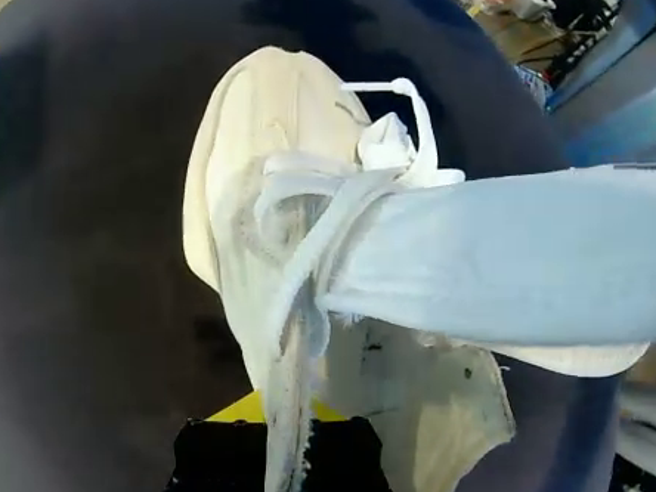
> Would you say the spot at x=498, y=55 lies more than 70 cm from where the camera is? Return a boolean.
False
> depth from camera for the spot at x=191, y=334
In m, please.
0.202 m.
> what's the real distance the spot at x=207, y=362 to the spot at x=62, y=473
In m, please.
0.232 m.
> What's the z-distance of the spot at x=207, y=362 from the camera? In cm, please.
20.0 cm.
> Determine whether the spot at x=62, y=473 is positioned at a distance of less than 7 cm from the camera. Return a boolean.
False
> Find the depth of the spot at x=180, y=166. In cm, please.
21.8 cm.
